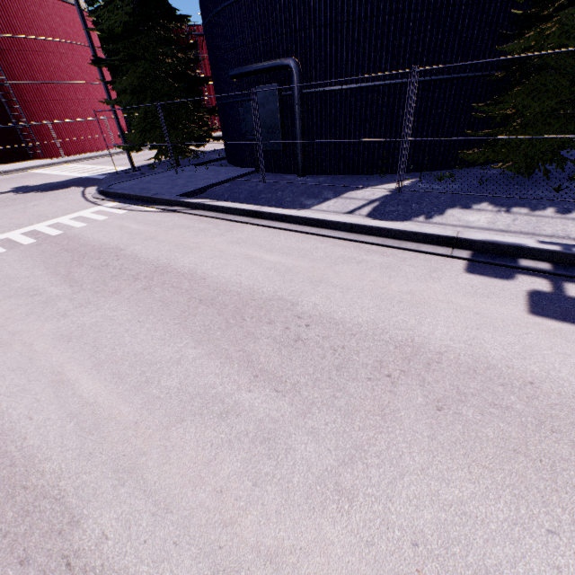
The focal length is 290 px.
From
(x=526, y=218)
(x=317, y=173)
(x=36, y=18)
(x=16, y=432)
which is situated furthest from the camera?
(x=36, y=18)

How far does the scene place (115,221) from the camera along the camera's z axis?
30.0 ft

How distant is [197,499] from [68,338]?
3.34 meters

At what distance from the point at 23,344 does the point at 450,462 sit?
5.63 meters

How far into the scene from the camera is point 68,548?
2.16m

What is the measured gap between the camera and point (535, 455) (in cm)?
245

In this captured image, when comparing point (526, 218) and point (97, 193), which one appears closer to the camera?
point (526, 218)

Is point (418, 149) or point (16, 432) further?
point (418, 149)

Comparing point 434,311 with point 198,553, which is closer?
point 198,553

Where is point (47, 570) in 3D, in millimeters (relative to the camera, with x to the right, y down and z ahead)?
(-1722, 2032, 2061)

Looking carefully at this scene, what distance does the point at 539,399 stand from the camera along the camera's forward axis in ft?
9.46

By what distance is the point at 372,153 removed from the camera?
11.0 meters

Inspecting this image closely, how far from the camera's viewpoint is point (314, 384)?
128 inches

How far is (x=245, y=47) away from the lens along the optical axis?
11.3m

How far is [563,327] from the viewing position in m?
3.70

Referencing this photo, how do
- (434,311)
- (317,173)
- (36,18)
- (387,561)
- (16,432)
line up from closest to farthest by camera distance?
1. (387,561)
2. (16,432)
3. (434,311)
4. (317,173)
5. (36,18)

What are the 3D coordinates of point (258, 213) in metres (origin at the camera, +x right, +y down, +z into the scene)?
(-0.82, -2.08, 8.08)

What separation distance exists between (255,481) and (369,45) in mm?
12096

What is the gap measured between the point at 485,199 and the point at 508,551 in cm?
822

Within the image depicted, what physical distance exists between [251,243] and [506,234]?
5879 mm

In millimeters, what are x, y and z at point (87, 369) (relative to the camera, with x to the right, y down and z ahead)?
(-2586, 1063, 3719)

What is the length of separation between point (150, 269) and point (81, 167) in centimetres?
2154

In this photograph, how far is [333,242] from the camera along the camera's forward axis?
21.3ft
